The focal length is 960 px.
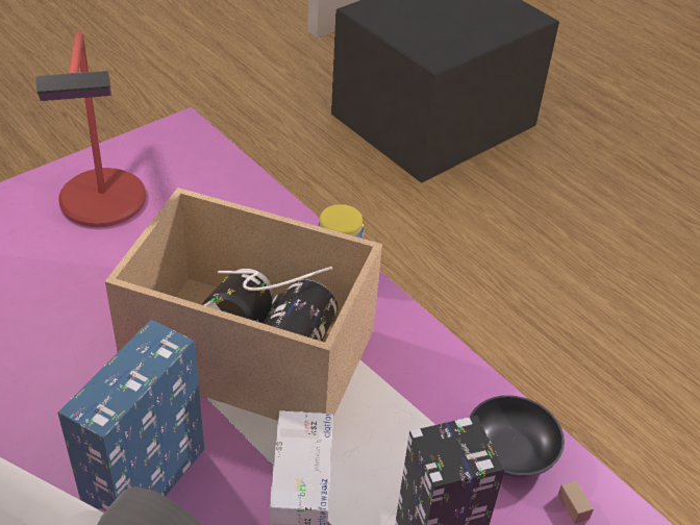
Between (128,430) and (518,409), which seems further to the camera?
(518,409)

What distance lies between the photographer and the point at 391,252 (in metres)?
2.436

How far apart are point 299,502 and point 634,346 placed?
1.359 meters

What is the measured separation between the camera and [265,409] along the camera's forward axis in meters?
1.262

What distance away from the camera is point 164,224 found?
1.303 m

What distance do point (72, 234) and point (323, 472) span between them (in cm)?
62.6

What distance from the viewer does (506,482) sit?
1.221 m

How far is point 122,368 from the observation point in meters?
1.051

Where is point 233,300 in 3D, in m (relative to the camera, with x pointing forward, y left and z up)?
(1.233, 0.149, -0.049)

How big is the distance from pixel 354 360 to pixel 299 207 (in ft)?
1.183

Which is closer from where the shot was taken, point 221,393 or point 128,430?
point 128,430

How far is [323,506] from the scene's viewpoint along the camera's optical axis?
1.095 meters

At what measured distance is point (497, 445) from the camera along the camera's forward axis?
4.115 ft

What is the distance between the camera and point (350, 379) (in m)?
1.323

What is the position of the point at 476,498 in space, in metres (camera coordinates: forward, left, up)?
(1.011, -0.132, -0.246)

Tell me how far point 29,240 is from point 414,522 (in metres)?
0.784

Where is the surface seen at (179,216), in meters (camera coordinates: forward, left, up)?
(1.347, 0.239, 0.065)

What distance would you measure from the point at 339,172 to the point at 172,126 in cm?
97.7

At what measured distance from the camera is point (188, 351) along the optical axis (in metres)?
1.081

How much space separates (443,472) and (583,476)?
32.8 centimetres
